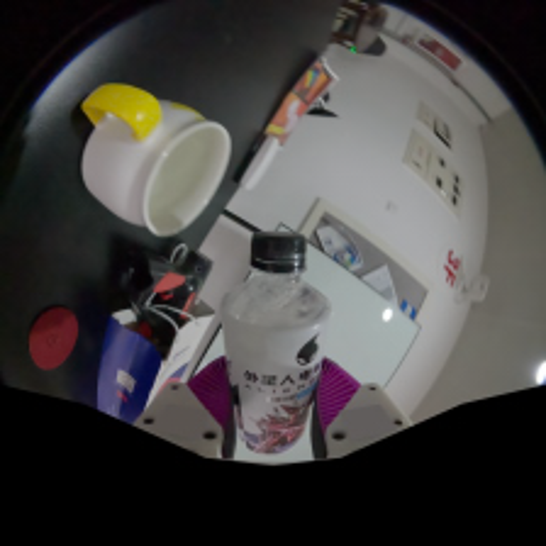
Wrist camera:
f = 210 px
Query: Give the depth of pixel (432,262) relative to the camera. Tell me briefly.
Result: 4.1 feet from the camera.
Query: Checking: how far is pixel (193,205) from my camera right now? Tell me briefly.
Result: About 0.5 feet from the camera.
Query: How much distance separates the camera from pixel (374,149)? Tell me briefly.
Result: Its depth is about 4.0 feet.
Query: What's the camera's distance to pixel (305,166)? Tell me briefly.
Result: Close to 4.0 feet.
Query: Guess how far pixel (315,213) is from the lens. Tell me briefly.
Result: It's 3.9 feet away.
